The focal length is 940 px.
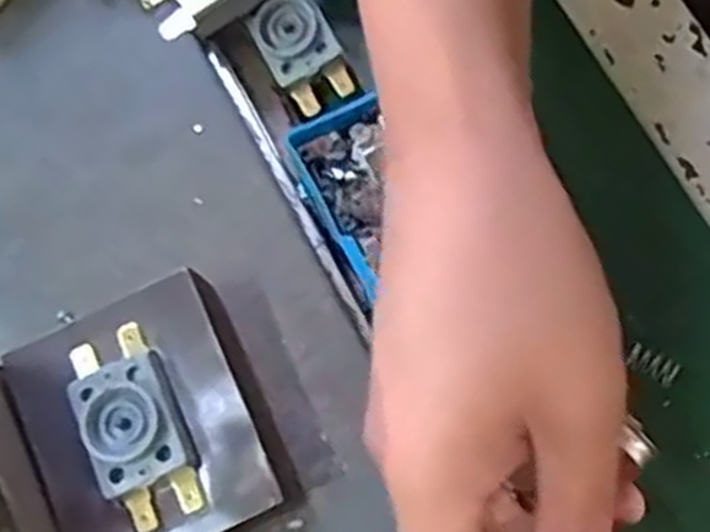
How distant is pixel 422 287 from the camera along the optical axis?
0.221 metres

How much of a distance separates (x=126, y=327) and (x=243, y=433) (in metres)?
0.050

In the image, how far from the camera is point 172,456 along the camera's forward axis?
279 mm

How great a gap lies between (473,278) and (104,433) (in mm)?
129

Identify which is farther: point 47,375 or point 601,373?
point 47,375

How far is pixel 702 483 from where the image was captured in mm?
312

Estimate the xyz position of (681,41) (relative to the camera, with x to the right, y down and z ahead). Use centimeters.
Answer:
(12.4, -8.5, 35.4)

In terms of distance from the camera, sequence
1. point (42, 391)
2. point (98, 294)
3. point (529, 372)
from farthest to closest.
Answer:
point (98, 294), point (42, 391), point (529, 372)

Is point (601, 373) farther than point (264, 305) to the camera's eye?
No

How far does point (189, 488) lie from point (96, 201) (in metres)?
0.114

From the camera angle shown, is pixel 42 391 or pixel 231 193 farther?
pixel 231 193

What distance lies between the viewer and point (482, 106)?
0.718 ft

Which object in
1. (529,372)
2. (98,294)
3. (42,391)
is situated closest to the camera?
(529,372)

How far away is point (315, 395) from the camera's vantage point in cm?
31.0

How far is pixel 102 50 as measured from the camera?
0.357 meters

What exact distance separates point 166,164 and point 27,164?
0.168ft

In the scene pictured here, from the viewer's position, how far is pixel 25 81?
1.179ft

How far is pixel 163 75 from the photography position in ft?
1.150

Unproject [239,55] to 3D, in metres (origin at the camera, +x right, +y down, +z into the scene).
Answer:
(-0.044, -0.081, 0.374)

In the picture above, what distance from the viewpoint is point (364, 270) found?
328mm

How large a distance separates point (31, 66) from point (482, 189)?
0.213 meters

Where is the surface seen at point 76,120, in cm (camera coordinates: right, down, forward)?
(-9.9, -5.2, 35.1)

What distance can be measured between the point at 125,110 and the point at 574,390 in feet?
0.681
